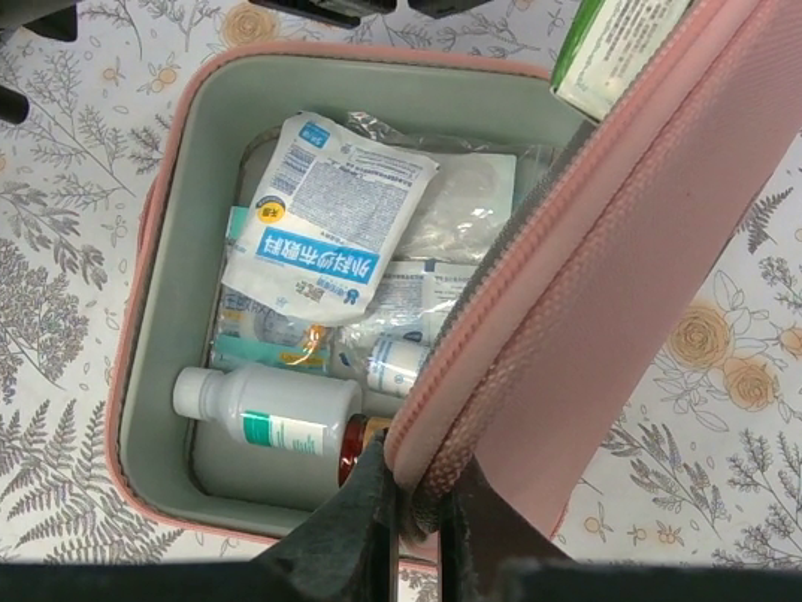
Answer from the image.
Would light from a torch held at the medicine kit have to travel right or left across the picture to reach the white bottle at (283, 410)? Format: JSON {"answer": "left"}
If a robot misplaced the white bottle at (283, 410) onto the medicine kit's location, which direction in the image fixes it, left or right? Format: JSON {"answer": "left"}
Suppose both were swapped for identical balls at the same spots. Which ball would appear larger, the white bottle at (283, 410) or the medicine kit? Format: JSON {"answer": "the medicine kit"}
